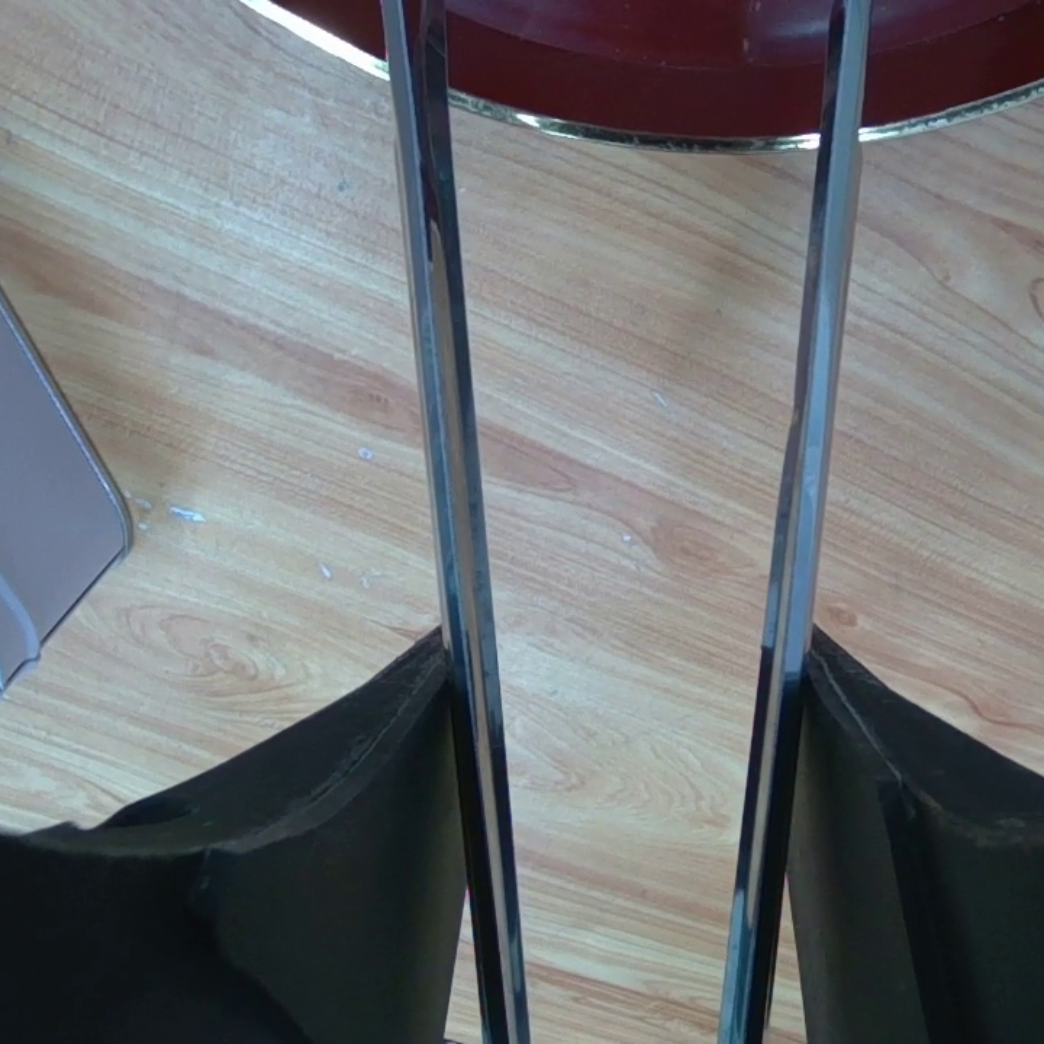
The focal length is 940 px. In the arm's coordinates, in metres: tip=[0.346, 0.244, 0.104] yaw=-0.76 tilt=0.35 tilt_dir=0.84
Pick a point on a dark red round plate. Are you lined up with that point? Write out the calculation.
Dark red round plate: at (688, 74)
Where the gripper would land: (630, 406)
Gap right in the image ≈ 0.012 m
Gap up in the image ≈ 0.073 m
Image right, in the arm's axes = (cos(yaw), sin(yaw)) = (cos(-0.76), sin(-0.76)) = (0.725, -0.689)
Image up, in the arm's axes = (-sin(yaw), cos(yaw)) = (0.689, 0.725)
Move = gap right * image right + gap up * image up = 0.012 * (0.725, -0.689) + 0.073 * (0.689, 0.725) = (0.059, 0.045) m
Target = tip + move = (0.346, 0.244) + (0.059, 0.045) = (0.405, 0.289) m
Length of the move = sqrt(0.059^2 + 0.045^2) = 0.074 m
Lined up (within 0.02 m)? 0.074 >= 0.02, so no
